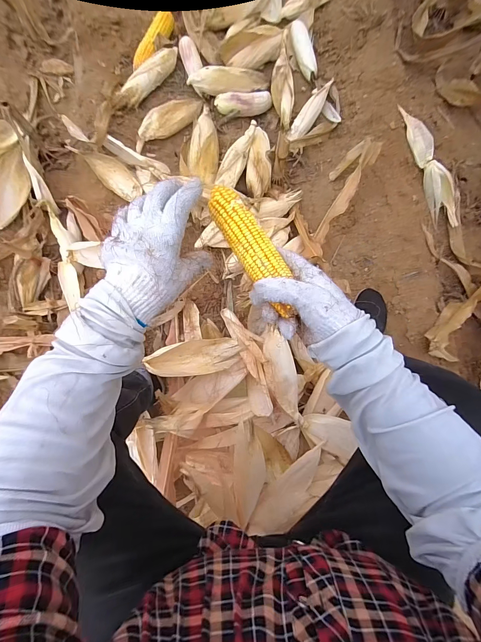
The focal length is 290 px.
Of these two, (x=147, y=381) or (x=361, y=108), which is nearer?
(x=147, y=381)

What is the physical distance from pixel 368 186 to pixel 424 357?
0.516m

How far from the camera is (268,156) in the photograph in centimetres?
81.2

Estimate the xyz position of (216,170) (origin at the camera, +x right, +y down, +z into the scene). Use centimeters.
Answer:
(-6.9, -42.6, 83.3)

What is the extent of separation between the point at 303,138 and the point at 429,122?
1.397 ft

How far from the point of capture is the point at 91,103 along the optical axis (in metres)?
0.862

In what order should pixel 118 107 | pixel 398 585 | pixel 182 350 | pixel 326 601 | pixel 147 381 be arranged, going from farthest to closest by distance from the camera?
pixel 118 107 → pixel 182 350 → pixel 147 381 → pixel 398 585 → pixel 326 601

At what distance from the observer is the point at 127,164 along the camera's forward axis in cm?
84.1

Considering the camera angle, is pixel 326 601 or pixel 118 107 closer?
pixel 326 601

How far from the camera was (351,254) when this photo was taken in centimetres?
88.3

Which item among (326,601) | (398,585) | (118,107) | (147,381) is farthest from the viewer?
(118,107)

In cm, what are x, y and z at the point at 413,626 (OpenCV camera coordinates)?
(12.8, 22.7, 21.8)

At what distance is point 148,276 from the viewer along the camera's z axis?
309mm

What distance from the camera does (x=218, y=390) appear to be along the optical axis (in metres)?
0.726

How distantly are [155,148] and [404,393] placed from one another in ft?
3.050

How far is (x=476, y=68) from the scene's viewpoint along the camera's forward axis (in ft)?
2.942

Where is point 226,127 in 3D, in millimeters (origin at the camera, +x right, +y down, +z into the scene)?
(-43, -586, 888)

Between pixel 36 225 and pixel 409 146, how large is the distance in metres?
1.098

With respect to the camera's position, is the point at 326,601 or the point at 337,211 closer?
the point at 326,601

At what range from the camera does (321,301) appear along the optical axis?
1.059ft

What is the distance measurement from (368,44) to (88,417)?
1.256m

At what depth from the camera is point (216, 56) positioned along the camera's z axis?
888 millimetres

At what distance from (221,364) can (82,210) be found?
532 mm
